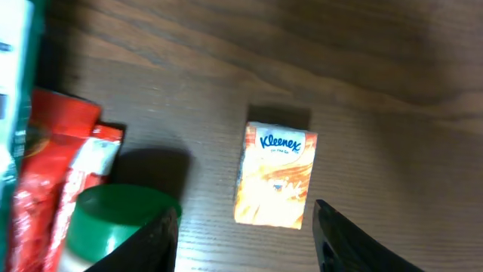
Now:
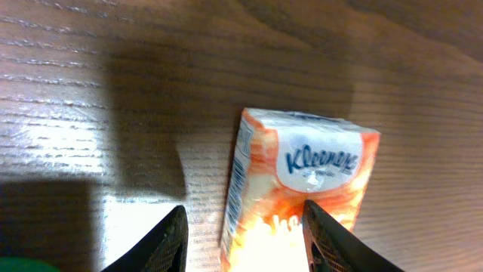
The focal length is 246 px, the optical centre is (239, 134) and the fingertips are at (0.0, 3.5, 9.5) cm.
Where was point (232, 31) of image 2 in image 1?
[252, 87]
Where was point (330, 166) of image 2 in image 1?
[284, 147]
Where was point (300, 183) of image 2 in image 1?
[270, 155]
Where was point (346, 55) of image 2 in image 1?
[312, 99]
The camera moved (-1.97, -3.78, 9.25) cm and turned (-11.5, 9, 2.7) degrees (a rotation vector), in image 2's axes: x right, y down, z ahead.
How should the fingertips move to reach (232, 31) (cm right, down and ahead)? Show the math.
In image 1: (252, 87)
Lens distortion: small
Without the rotation = (252, 87) rotated by (11.5, -9, -2.7) degrees = (209, 33)
Shift in x = 209 - 232 = -23 px
Pixels from centre = 209 - 239 = -30 px
Depth = (focal length * move right - pixels from centre * move ahead) / shift = (246 * (-1.97) - (-30) * 9.25) / (-23) = (-484.62 - (-277.5)) / (-23) = -207.12 / (-23) = 9.0 cm
Right of the camera = (x - centre x) * depth / focal length = (232 - 239) * 9.0 / 246 = -0.3 cm
Down from the camera = (y - centre y) * depth / focal length = (31 - 134) * 9.0 / 246 = -3.8 cm
Offset = (right, down, depth) - fingertips = (-0.3, -3.8, 9.0) - (0.0, 3.5, 9.5) = (-0.3, -7.3, -0.5) cm
Between the fingers? no
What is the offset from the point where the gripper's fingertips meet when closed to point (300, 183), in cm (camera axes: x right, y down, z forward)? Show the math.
In image 1: (270, 155)
Lens distortion: small
Without the rotation = (270, 155) rotated by (11.5, -9, -2.7) degrees = (231, 105)
Shift in y = 105 - 183 = -78 px
Pixels from centre = 105 - 134 = -29 px
Depth = (focal length * move down - pixels from centre * move ahead) / shift = (246 * (-3.78) - (-29) * 9.25) / (-78) = (-929.88 - (-268.25)) / (-78) = -661.63 / (-78) = 8.5 cm
Right of the camera = (x - centre x) * depth / focal length = (300 - 239) * 8.5 / 246 = 2.1 cm
Down from the camera = (y - centre y) * depth / focal length = (183 - 134) * 8.5 / 246 = 1.7 cm
Offset = (right, down, depth) - fingertips = (2.1, 1.7, 8.5) - (0.0, 3.5, 9.5) = (2.1, -1.8, -1.0) cm
Between the fingers? no
